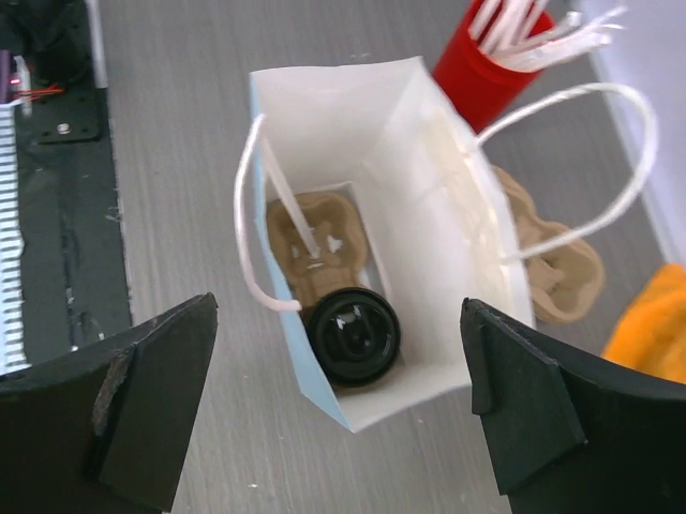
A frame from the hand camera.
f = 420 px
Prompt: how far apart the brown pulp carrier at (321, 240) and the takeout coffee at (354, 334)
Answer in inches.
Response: about 6.1 inches

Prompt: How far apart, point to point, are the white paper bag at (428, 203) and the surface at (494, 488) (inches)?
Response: about 13.9 inches

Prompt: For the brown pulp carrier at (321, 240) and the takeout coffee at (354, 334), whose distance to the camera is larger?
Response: the brown pulp carrier

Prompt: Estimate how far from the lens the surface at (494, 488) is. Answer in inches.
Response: about 18.7 inches

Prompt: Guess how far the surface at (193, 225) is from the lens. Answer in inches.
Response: about 19.1 inches

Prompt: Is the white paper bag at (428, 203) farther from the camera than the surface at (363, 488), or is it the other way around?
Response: the surface at (363, 488)

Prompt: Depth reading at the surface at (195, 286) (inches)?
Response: about 18.5 inches

